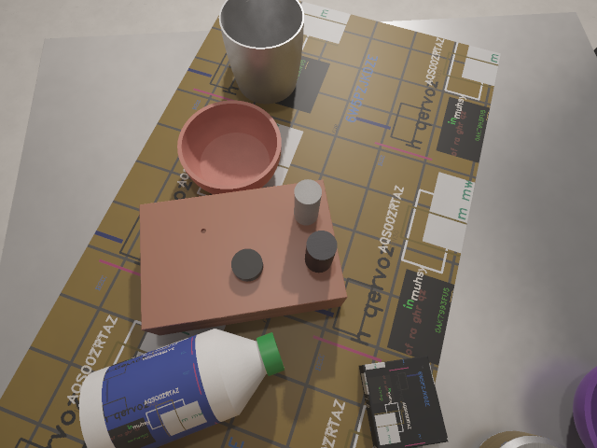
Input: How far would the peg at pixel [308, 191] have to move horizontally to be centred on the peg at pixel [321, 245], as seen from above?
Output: ~0.041 meters
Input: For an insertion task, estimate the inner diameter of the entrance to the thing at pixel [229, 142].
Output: ~0.089 meters
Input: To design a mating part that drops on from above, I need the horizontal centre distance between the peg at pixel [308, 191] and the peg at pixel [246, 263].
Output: ~0.066 meters
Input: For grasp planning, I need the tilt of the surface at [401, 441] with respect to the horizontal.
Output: ~0°
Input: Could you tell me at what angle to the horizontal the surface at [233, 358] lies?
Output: ~37°
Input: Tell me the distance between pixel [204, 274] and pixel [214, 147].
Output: ~0.150 meters
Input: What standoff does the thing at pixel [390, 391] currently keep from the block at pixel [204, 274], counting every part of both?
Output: ~0.052 meters
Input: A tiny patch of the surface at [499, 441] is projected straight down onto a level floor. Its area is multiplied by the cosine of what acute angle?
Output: ~89°
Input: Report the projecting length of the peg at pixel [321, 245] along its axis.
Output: ~0.038 meters
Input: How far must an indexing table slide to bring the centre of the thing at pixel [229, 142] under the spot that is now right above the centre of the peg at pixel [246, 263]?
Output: ~0.122 meters
